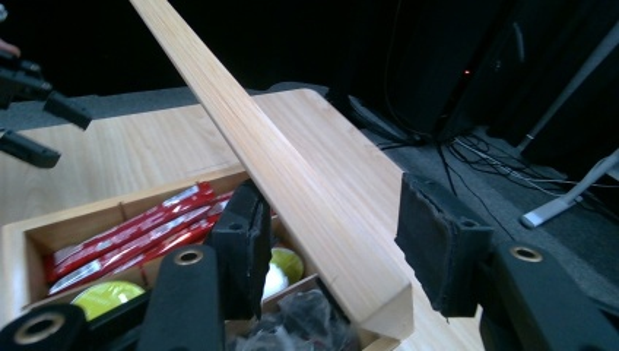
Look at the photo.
**Question:** Estimate depth: the spot at [513, 27]. Use meters. Number only.
**Answer:** 1.35

**Question:** Estimate depth: the spot at [278, 32]. Use meters. Number only.
**Answer:** 1.51

**Question:** Estimate depth: the spot at [448, 321]. Use meters. Number only.
**Answer:** 0.34

